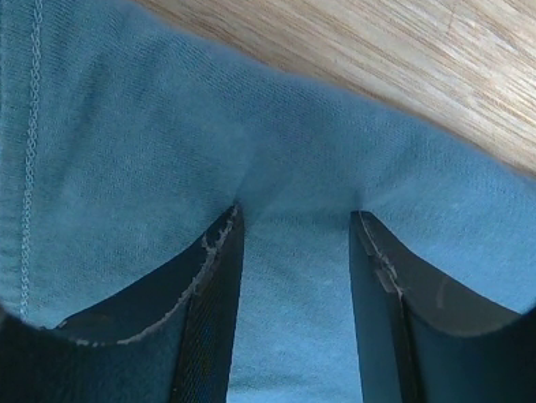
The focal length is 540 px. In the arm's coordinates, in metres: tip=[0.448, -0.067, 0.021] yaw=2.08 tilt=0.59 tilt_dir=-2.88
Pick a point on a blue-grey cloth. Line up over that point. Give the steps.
Blue-grey cloth: at (89, 133)
Going straight down, the gripper lands at: (298, 221)
Gap right in the image ≈ -0.053 m
Gap up in the image ≈ 0.028 m
Image right, in the arm's axes = (cos(yaw), sin(yaw)) = (cos(2.08), sin(2.08)) = (-0.487, 0.873)
Image up, in the arm's axes = (-sin(yaw), cos(yaw)) = (-0.873, -0.487)
Move = gap right · image right + gap up · image up = -0.053 · (-0.487, 0.873) + 0.028 · (-0.873, -0.487) = (0.001, -0.060) m
Goal = tip + move = (0.448, -0.067) + (0.001, -0.060) = (0.449, -0.127) m
Length of the move = √(0.001² + (-0.060)²) = 0.060 m
Lined up before the move (within 0.02 m)? 0.060 ≥ 0.02, so no
